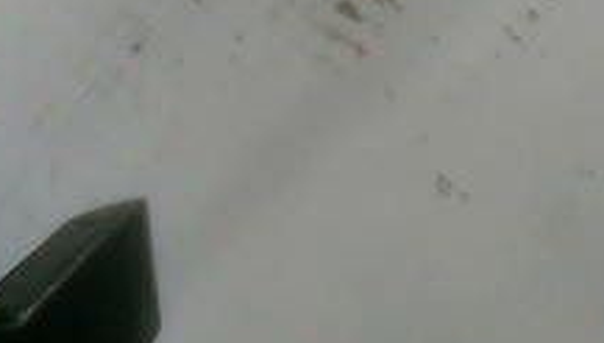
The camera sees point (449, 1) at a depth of 23.9cm.
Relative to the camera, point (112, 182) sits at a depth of 25.8cm.
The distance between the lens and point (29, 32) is 25.1cm.
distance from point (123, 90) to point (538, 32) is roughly 16.8cm
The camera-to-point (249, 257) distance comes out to 26.0cm.
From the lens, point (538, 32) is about 23.9cm away.
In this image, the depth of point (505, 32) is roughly 24.0cm.
